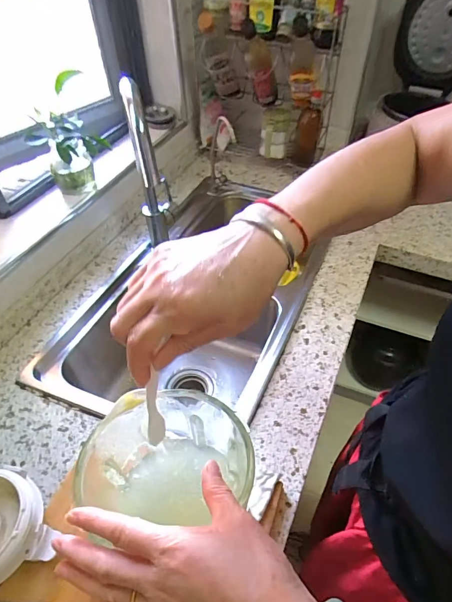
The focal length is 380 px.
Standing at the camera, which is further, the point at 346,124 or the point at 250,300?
the point at 346,124

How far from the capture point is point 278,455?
551 millimetres

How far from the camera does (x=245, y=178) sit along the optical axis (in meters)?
1.16

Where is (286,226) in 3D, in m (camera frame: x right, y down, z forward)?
(0.044, -0.049, 0.279)

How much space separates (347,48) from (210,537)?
1156 mm

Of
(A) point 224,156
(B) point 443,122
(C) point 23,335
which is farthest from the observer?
(A) point 224,156

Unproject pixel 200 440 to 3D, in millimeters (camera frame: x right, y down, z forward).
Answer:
(-28, 159, 408)

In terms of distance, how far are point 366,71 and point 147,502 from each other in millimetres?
1219

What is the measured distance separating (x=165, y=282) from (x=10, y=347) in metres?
0.59

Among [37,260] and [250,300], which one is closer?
[250,300]

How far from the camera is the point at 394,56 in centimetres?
121.8

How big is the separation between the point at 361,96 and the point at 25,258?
1.02m

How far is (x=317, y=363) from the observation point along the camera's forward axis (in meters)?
0.67

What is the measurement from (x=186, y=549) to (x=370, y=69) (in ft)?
4.27

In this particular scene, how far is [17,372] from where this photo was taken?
2.239 ft

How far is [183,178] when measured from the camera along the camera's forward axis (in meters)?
1.14

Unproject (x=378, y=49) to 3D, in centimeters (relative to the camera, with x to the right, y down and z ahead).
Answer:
(42.8, -67.5, 113.9)

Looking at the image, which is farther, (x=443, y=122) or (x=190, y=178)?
(x=190, y=178)

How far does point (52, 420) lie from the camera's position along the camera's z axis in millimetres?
609

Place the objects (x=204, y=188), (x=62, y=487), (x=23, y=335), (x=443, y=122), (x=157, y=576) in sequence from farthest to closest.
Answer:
(x=204, y=188)
(x=23, y=335)
(x=62, y=487)
(x=443, y=122)
(x=157, y=576)

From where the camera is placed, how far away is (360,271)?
858 mm

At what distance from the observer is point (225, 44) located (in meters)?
1.03

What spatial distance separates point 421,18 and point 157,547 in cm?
130.3
